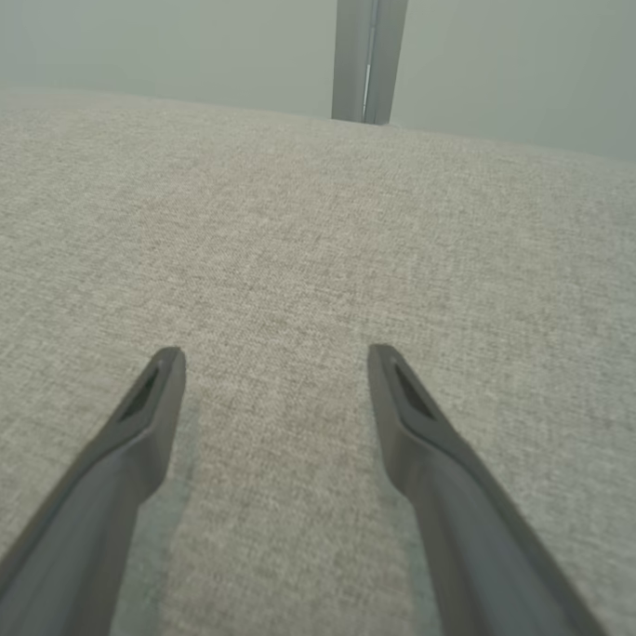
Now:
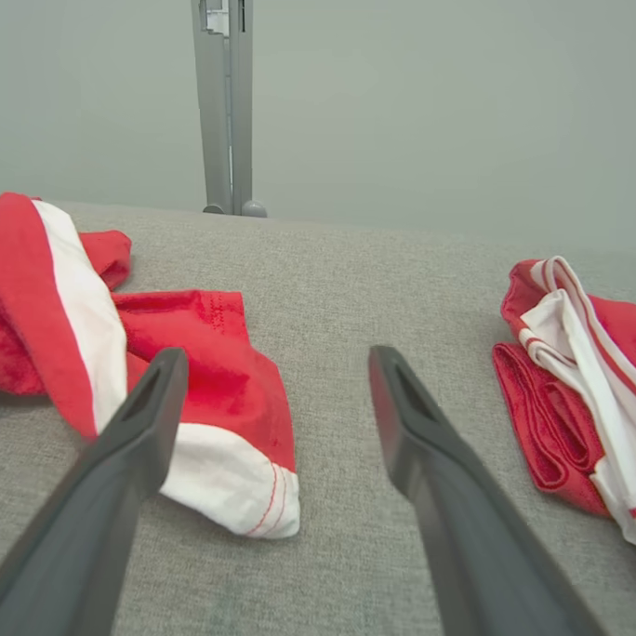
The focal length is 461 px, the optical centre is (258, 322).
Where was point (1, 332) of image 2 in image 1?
moved
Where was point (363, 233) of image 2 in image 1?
[616, 159]
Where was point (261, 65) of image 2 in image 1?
out of view
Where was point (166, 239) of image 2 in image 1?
[286, 143]
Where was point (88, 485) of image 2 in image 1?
on the gripper
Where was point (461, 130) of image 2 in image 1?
out of view
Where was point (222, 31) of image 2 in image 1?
out of view
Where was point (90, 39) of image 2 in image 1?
out of view
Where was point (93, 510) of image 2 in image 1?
on the gripper
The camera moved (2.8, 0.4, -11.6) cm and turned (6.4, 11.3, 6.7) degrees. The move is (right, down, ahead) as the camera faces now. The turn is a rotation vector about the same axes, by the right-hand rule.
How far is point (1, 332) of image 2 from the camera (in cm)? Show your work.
Same point in image 1: it moved, so can't triangulate
Depth ≈ 20.5 cm
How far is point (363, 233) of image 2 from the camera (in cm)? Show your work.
Same point in image 1: (616, 159)
Lens distortion: too large to triangulate
Depth ≈ 34.8 cm
